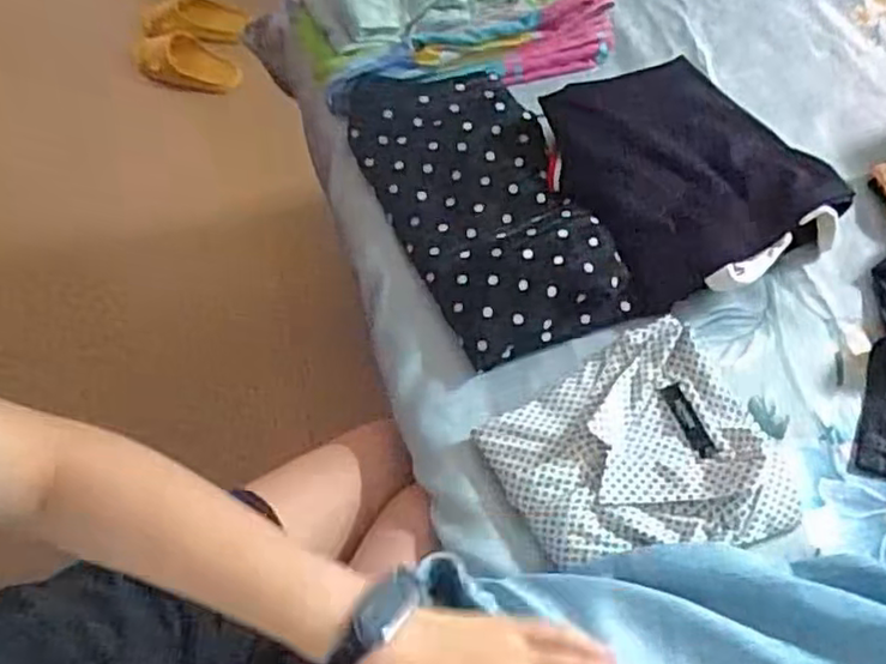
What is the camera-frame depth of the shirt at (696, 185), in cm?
75.1
